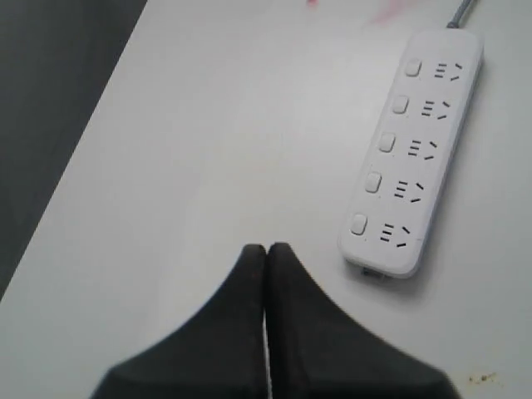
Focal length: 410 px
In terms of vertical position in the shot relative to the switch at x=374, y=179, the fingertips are further down.
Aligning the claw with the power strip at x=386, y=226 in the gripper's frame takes 10.7 cm right and 9.3 cm down.
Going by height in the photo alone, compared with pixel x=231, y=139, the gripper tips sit lower.
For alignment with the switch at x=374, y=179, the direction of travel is right.
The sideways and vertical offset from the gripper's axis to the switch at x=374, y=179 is 10.1 cm right and 6.1 cm down.
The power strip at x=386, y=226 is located 26.6 cm from the end effector's fingertips.
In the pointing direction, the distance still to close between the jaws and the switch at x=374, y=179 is 25.8 cm.
